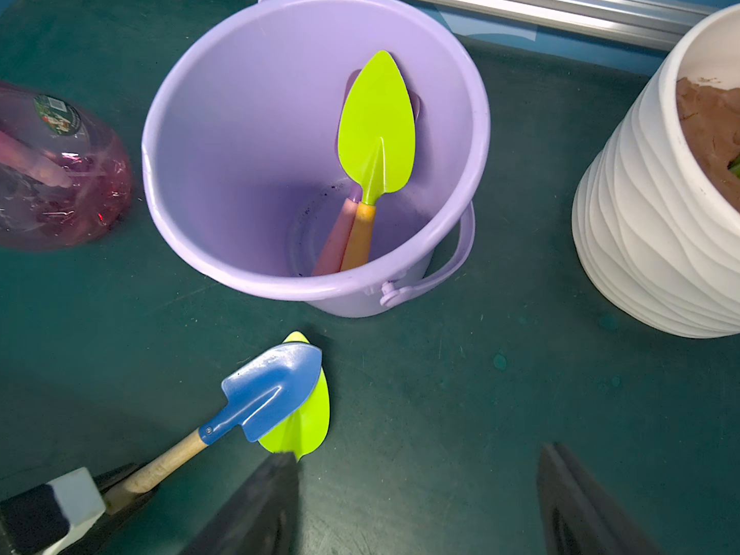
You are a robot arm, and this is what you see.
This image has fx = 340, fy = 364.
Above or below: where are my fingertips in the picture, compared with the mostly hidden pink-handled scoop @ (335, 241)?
below
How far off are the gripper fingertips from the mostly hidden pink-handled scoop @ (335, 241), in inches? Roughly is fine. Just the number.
10
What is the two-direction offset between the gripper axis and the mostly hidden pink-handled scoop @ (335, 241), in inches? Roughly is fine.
left: 3, down: 1
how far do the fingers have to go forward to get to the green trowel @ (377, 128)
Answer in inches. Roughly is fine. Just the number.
10
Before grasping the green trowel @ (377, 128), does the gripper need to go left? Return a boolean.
true
